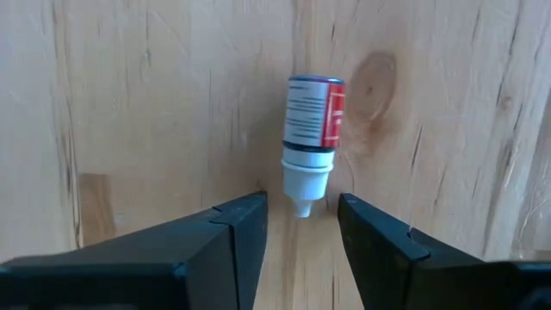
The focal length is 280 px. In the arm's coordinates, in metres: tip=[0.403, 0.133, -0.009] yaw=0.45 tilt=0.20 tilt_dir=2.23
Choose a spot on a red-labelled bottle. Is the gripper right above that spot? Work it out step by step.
Red-labelled bottle: pixel (312, 137)
Spot straight below the gripper: (308, 202)
Offset right in the picture ≈ 0.000 m
Offset up in the picture ≈ 0.028 m
Picture right, in the arm's axes = (cos(yaw), sin(yaw)) = (cos(0.45), sin(0.45)) = (0.900, 0.435)
Picture up, in the arm's axes = (-sin(yaw), cos(yaw)) = (-0.435, 0.900)
Move = offset right × picture right + offset up × picture up = 0.000 × (0.900, 0.435) + 0.028 × (-0.435, 0.900) = (-0.012, 0.025) m
Target = tip + move = (0.403, 0.133) + (-0.012, 0.025) = (0.391, 0.158) m
Distance to move = √((-0.012)² + 0.025²) = 0.028 m
Lined up (within 0.02 m)? 0.028 ≥ 0.02, so no
